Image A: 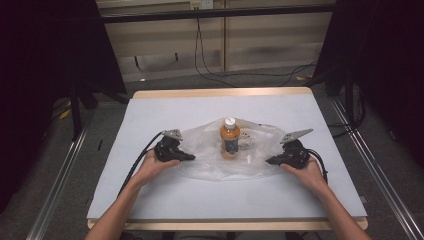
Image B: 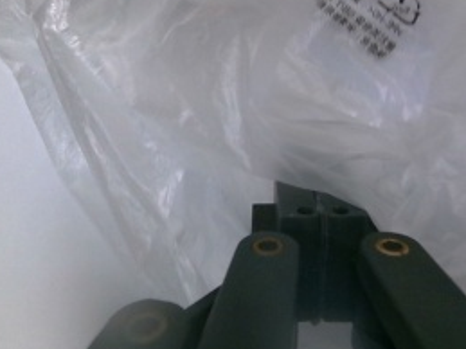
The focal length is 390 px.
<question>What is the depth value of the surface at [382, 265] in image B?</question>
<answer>65 mm</answer>
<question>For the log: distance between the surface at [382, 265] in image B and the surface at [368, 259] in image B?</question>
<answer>3 mm</answer>
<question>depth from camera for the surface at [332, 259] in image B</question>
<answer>80 mm</answer>
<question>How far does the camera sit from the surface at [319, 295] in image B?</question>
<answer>82 mm</answer>
